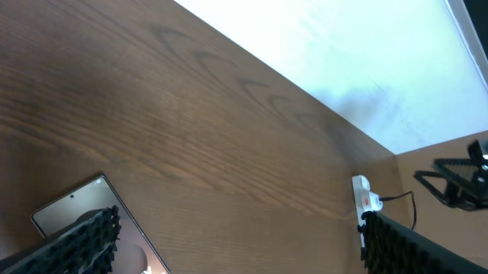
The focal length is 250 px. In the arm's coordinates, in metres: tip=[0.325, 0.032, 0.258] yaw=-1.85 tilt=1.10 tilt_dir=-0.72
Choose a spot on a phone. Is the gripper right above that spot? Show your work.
Phone: pixel (138, 258)
Spot straight below the gripper: (87, 249)
Gap right in the image ≈ 0.055 m
Gap up in the image ≈ -0.007 m
Image right, in the arm's axes = (cos(yaw), sin(yaw)) = (cos(-1.85), sin(-1.85)) = (-0.276, -0.961)
Image up, in the arm's axes = (-sin(yaw), cos(yaw)) = (0.961, -0.276)
Move = gap right × image right + gap up × image up = 0.055 × (-0.276, -0.961) + (-0.007) × (0.961, -0.276) = (-0.022, -0.051) m
Target = tip + move = (0.325, 0.032) + (-0.022, -0.051) = (0.303, -0.019) m
Length of the move = √((-0.022)² + (-0.051)²) = 0.056 m
Lined up (within 0.02 m)? 0.056 ≥ 0.02, so no
